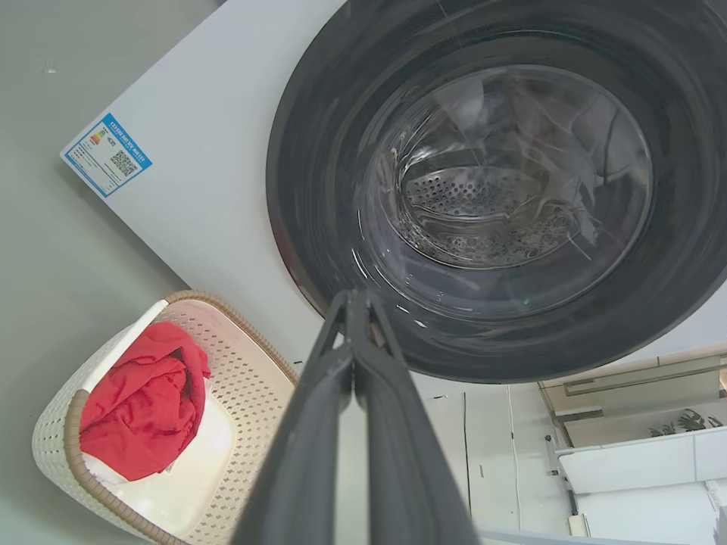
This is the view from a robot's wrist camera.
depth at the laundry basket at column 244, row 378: 51.0 centimeters.
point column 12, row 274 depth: 39.7 centimeters.
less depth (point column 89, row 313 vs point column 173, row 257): Point column 89, row 313.
